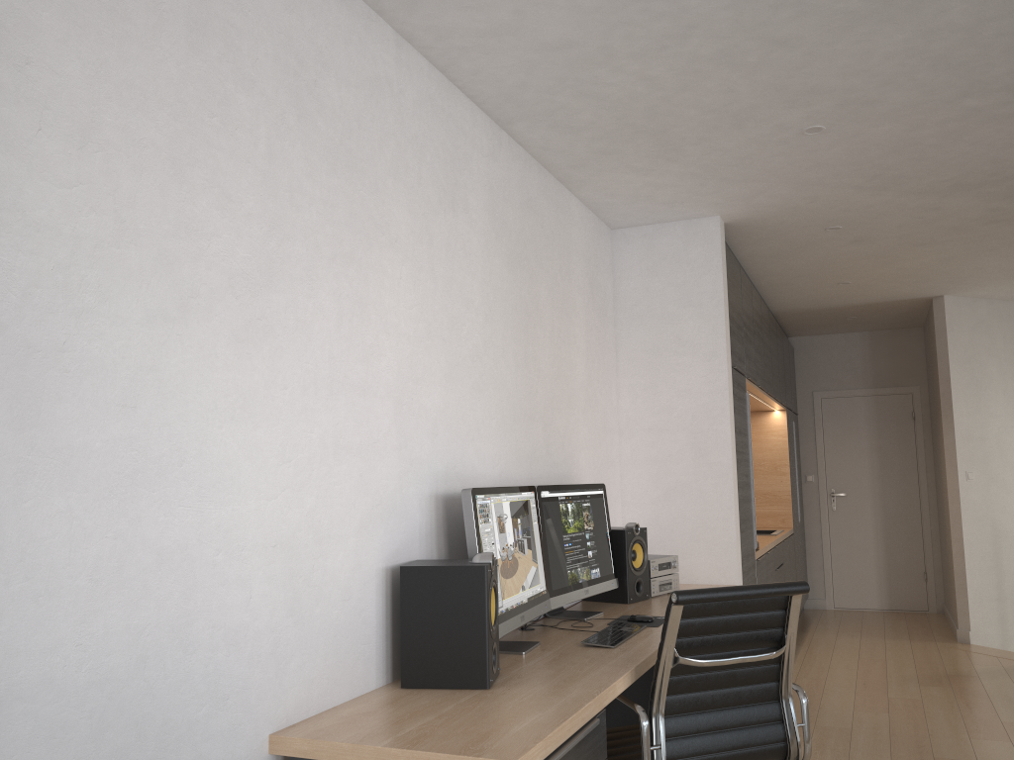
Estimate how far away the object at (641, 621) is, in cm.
342.3
